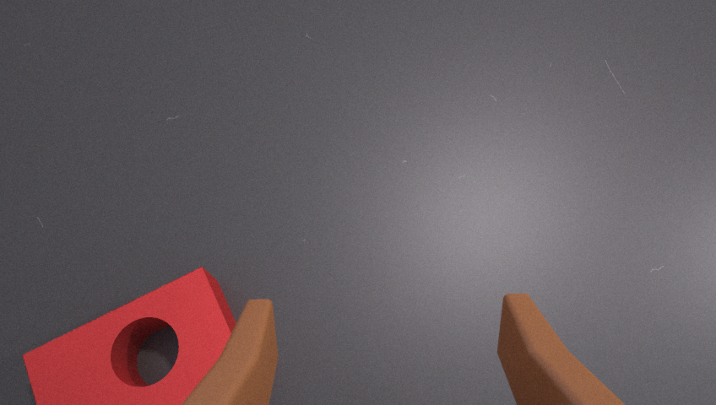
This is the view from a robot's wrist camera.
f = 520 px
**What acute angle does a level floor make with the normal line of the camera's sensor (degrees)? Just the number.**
68

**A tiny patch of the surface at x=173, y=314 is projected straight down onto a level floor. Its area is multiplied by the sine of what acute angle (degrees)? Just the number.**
90

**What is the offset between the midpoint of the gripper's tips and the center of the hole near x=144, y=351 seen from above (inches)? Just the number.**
3

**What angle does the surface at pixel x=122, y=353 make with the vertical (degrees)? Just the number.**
0

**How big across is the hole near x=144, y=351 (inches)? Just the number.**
1

